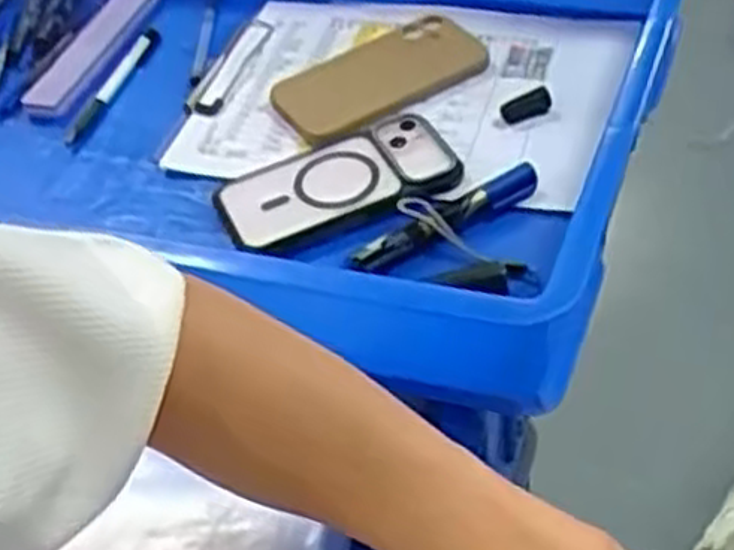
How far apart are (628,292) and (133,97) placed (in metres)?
1.507

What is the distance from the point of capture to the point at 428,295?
497 mm

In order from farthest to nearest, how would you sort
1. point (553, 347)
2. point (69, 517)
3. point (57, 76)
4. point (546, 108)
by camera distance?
point (57, 76) > point (546, 108) > point (553, 347) > point (69, 517)

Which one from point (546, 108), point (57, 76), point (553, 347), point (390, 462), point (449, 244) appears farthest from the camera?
point (57, 76)

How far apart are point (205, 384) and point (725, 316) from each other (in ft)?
5.709

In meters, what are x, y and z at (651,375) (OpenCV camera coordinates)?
(0.598, 0.212, 2.153)

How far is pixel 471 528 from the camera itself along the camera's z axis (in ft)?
1.409

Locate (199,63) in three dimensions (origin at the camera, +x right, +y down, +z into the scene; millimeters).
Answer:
(-126, -160, 816)

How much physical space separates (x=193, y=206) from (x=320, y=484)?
33.0cm

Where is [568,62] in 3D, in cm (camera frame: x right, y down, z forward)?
(14.6, -15.4, 75.8)

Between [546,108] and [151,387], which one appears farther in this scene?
[546,108]

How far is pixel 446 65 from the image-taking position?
30.01 inches

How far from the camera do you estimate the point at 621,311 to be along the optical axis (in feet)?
7.014

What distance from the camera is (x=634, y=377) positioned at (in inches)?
85.70

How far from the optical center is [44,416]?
0.373 metres

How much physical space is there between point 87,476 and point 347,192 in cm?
32.4

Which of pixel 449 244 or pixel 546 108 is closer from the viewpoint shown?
pixel 449 244

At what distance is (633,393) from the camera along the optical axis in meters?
2.193

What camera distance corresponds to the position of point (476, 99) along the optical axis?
2.395 feet

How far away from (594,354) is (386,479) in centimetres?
184.1

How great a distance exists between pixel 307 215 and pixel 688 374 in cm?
160.1

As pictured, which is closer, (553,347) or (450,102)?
(553,347)

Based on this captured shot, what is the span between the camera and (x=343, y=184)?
0.680 metres
